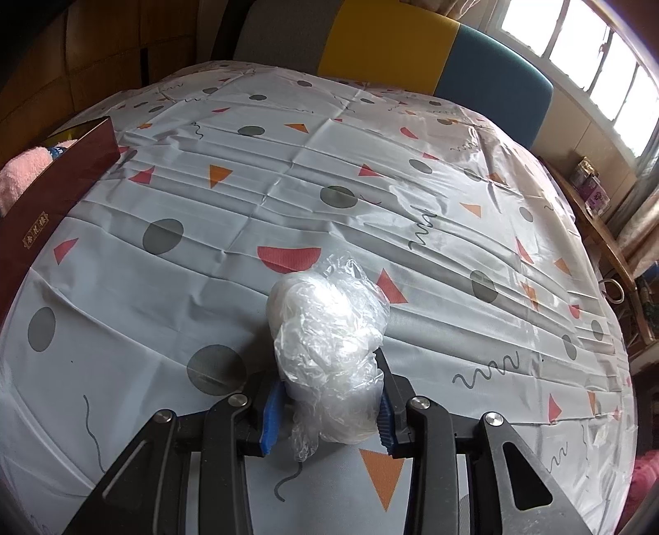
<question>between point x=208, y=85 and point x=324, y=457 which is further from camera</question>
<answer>Point x=208, y=85</answer>
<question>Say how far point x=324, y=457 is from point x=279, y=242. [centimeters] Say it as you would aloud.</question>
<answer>Thirteen centimetres</answer>
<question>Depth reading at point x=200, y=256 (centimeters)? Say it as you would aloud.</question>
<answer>Fourteen centimetres</answer>
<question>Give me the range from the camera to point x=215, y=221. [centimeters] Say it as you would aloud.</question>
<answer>Sixteen centimetres</answer>
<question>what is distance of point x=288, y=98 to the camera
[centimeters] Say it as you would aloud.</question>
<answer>Thirty-four centimetres</answer>
